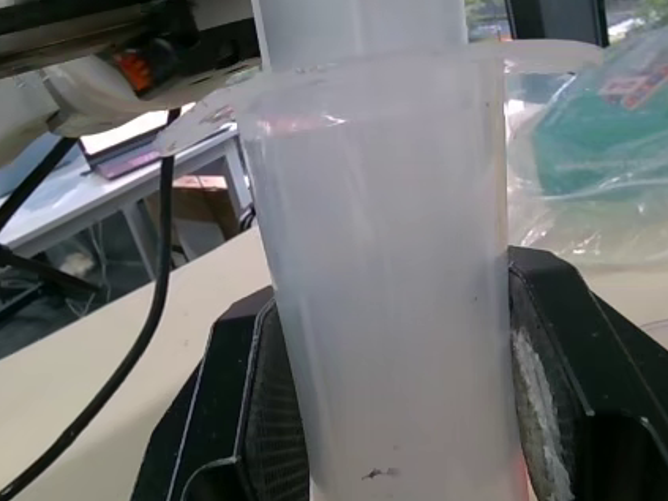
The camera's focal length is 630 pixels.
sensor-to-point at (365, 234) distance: 74 millimeters
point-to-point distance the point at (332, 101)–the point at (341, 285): 22 millimeters
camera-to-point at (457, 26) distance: 79 millimeters
